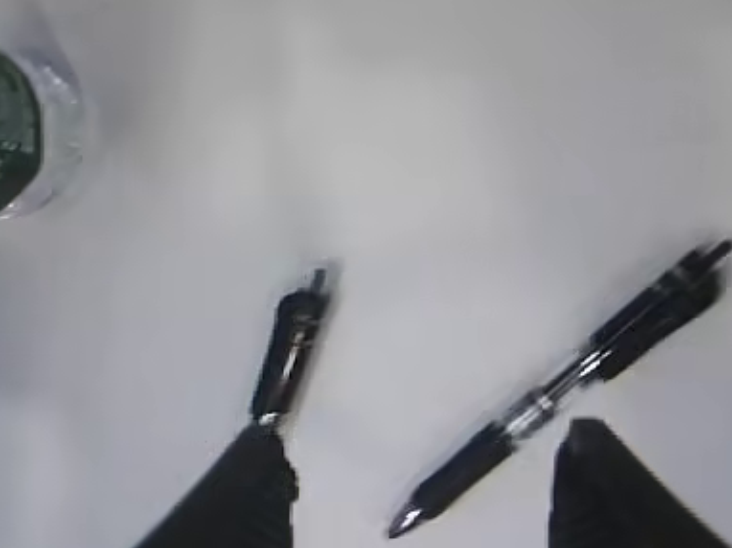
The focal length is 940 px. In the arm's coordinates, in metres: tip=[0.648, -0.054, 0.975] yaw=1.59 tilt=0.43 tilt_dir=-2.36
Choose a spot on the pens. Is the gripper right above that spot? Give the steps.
Pens: at (288, 347)
Spot straight below the gripper: (581, 265)
Offset right in the image ≈ -0.097 m
Offset up in the image ≈ -0.030 m
Image right, in the arm's axes = (cos(yaw), sin(yaw)) = (cos(1.59), sin(1.59)) = (-0.019, 1.000)
Image up, in the arm's axes = (-sin(yaw), cos(yaw)) = (-1.000, -0.019)
Move = offset right * image right + offset up * image up = -0.097 * (-0.019, 1.000) + (-0.030) * (-1.000, -0.019) = (0.032, -0.096) m
Goal = tip + move = (0.648, -0.054) + (0.032, -0.096) = (0.680, -0.150) m
Distance to move = sqrt(0.032^2 + (-0.096)^2) = 0.101 m
Lined up (within 0.02 m)? 0.101 >= 0.02, so no
